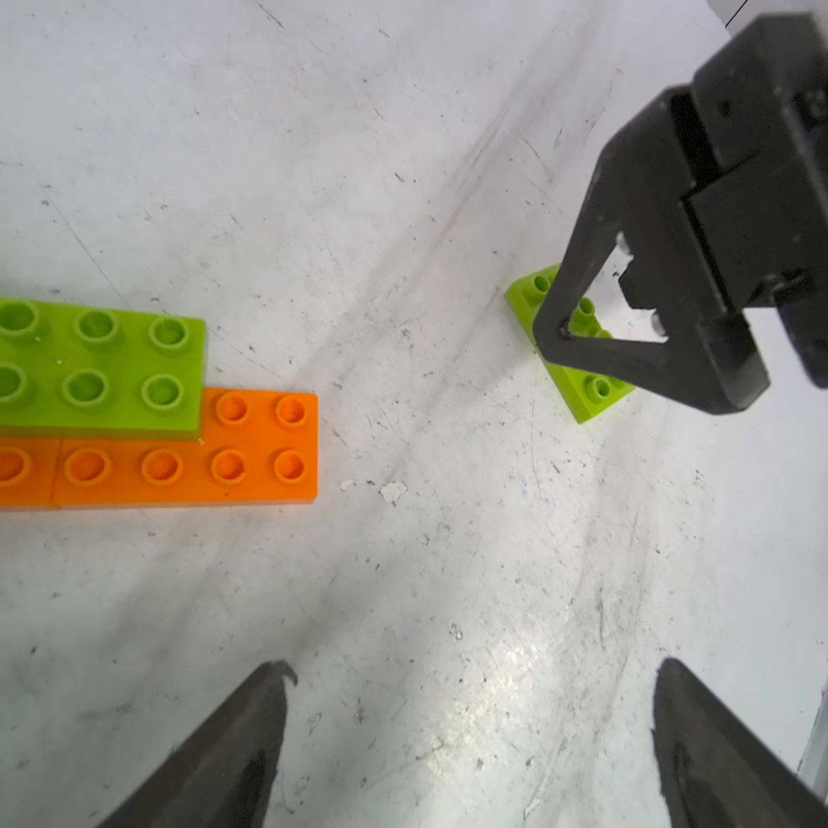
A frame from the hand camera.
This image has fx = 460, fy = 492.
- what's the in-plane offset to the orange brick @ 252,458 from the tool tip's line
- 53 mm left, 21 mm up.
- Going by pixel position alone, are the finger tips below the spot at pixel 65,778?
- No.
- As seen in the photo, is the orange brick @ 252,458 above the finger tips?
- Yes.
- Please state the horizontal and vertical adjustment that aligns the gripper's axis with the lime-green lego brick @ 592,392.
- 58 mm right, 12 mm up.
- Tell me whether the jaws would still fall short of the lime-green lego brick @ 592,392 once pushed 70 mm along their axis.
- Yes.
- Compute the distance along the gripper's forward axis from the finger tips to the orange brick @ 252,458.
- 46 mm.
